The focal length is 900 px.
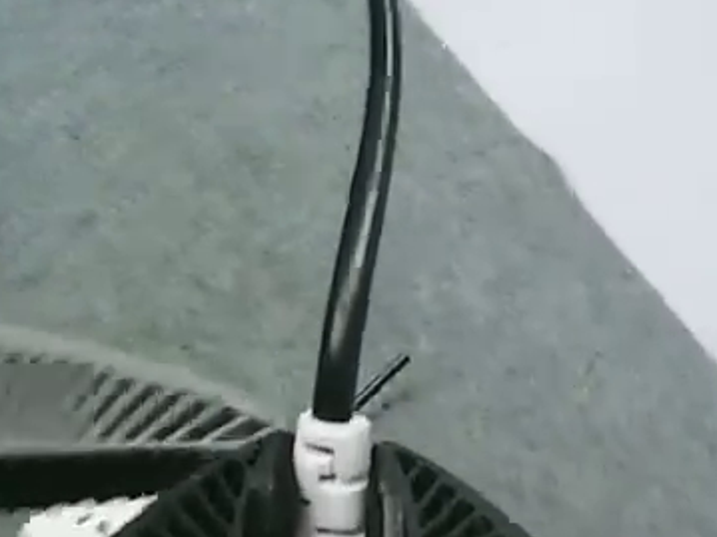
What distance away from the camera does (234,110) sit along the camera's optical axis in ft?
1.739

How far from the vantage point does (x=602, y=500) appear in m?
0.445

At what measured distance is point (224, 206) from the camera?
48.3cm

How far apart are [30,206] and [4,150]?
0.037 metres

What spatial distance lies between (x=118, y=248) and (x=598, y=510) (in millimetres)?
270

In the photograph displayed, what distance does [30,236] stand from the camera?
43.5 cm

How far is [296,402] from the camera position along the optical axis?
423mm

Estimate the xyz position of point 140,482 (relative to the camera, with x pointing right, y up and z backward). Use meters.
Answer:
(-0.035, -0.034, -0.146)

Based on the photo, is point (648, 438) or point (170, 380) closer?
point (170, 380)

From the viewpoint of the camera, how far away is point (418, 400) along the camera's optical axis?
446 mm

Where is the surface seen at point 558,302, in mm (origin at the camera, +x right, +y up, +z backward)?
(117, -20, -520)

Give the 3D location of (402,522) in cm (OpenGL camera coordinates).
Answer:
(0.6, -3.2, -11.2)

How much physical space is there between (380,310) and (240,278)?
75mm

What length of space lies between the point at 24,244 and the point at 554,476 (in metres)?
0.279

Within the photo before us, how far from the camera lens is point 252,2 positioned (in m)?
0.597

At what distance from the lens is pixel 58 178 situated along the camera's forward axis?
1.510 feet

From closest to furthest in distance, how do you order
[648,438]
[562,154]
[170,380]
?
[170,380], [648,438], [562,154]

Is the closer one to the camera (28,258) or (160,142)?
(28,258)

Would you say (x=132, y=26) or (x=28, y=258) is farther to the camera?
(x=132, y=26)

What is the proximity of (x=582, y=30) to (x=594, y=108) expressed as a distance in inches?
1.84

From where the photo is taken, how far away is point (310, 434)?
0.131 meters

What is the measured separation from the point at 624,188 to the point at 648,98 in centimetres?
5.9

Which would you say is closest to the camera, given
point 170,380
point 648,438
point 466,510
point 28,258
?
point 466,510
